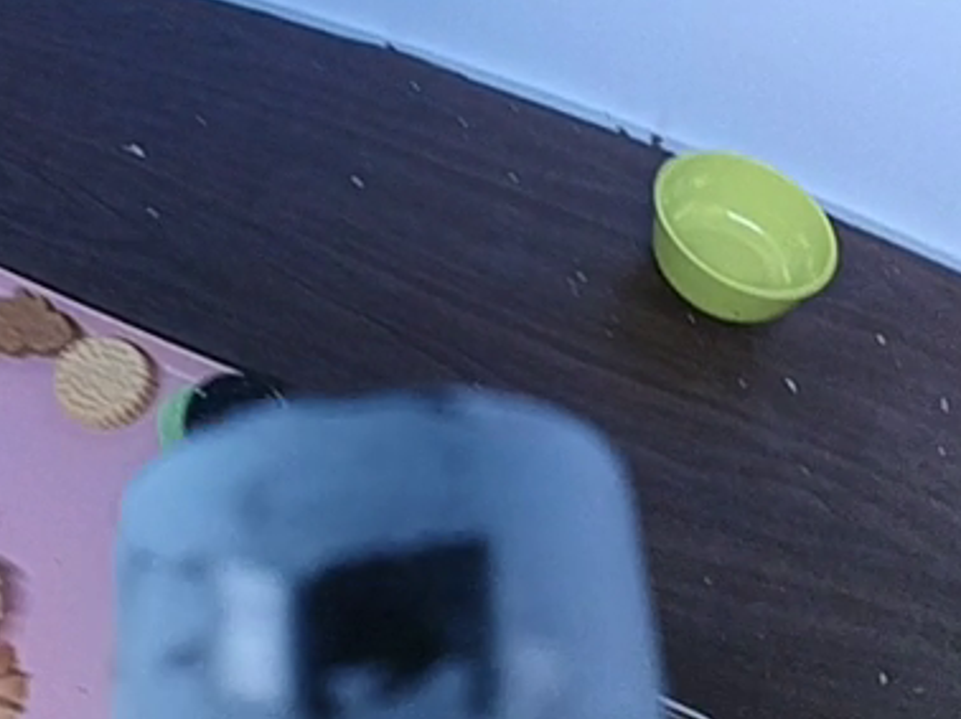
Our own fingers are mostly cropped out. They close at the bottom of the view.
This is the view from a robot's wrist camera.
The horizontal offset in the image from the tool tip to the pink tray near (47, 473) is 155 mm to the left.
Distance from the fingertips to the tan cookie near (102, 372): 331 mm.
The estimated depth of the pink tray from the camera is 367 mm.
